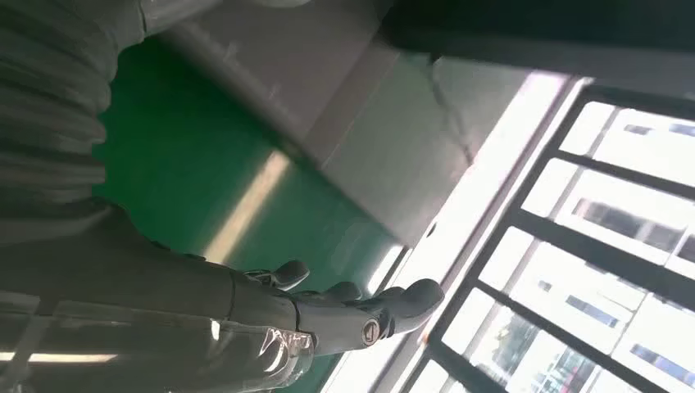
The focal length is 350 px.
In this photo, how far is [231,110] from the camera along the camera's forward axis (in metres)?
0.38

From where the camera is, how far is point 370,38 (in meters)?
0.33

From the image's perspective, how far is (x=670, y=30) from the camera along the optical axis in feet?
0.66
